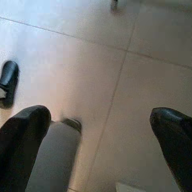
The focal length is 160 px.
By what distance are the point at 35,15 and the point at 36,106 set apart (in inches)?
24.68

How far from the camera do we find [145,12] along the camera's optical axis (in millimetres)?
582

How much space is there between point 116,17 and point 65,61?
0.246 meters

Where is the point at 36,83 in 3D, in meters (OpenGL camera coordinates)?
(-0.226, 0.048, -0.603)

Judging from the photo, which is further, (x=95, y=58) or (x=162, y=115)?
(x=95, y=58)

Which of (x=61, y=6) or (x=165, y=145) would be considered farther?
(x=61, y=6)

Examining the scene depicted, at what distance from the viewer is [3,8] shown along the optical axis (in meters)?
0.605

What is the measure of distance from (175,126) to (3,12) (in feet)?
2.435

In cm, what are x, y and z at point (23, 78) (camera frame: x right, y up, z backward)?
(-27.8, 6.5, -60.4)

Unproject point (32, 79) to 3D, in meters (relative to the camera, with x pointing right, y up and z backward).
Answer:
(-0.240, 0.063, -0.603)

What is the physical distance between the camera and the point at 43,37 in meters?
0.601

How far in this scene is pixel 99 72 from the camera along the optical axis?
1.940 feet

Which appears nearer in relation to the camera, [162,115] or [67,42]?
[162,115]

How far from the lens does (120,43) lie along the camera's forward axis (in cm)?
58.7

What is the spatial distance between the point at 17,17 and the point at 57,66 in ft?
0.811

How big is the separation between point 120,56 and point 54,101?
0.292 meters

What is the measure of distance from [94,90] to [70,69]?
0.395 feet

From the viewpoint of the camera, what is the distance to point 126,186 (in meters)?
0.610

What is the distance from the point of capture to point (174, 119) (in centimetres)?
7.9

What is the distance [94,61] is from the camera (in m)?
0.592

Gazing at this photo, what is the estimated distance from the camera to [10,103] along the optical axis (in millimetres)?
601
